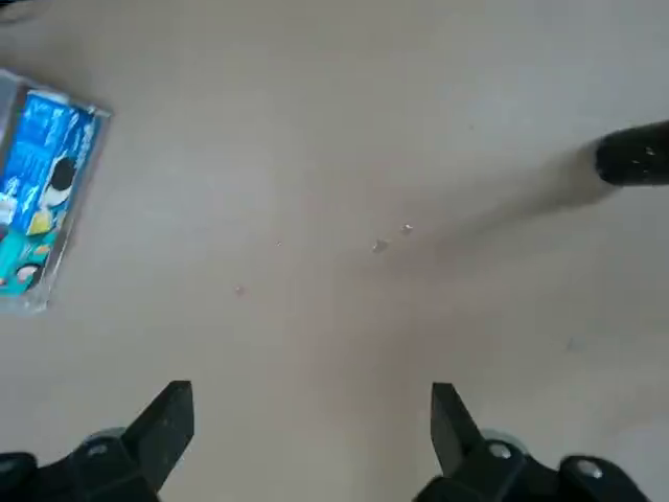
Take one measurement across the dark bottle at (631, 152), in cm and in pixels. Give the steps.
Physical size ≈ 7.8 cm
Opposite edges: (631, 129), (633, 184)
Apparent size = √((633 - 631)² + (184 - 129)²) = 55 px
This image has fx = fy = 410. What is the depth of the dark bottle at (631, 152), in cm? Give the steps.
Depth = focal length · physical size / apparent size = 410 · 7.8 / 55 = 58.1 cm
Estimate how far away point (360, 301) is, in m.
0.64
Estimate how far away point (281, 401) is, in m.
0.66
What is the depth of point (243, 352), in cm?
64.1
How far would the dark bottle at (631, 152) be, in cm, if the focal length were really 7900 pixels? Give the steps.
Depth = focal length · physical size / apparent size = 7900 · 7.8 / 55 = 1120.4 cm
